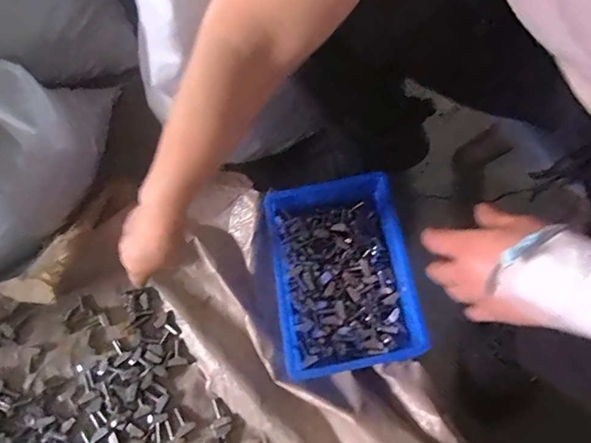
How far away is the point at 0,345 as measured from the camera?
628 mm

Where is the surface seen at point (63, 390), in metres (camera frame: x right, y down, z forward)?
(-0.320, 0.233, 0.604)

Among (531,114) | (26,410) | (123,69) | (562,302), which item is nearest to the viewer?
(562,302)

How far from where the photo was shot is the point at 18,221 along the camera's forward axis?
0.568m

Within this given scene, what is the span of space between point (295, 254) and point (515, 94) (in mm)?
329

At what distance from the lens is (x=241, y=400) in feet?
1.906

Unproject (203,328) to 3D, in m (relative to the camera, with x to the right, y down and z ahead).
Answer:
(-0.127, 0.148, 0.617)

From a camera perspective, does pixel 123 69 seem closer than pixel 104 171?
No

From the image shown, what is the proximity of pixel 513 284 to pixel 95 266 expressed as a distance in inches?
22.54

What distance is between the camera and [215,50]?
0.304m

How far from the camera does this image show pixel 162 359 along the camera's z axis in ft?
2.006

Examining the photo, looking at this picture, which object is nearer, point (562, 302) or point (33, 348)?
point (562, 302)

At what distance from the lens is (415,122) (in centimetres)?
63.6

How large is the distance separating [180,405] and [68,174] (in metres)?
0.344

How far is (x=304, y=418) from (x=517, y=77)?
45.7cm

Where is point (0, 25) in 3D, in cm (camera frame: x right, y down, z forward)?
(-40.3, -26.8, 60.0)

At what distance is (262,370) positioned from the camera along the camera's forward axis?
1.983 ft

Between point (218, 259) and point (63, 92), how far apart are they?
1.229 feet

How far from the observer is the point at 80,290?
65.1 cm

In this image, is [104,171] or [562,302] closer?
[562,302]

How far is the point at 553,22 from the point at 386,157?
384 mm

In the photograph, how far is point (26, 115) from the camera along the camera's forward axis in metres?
0.532

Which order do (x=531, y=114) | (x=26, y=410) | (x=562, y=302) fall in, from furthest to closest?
(x=26, y=410), (x=531, y=114), (x=562, y=302)
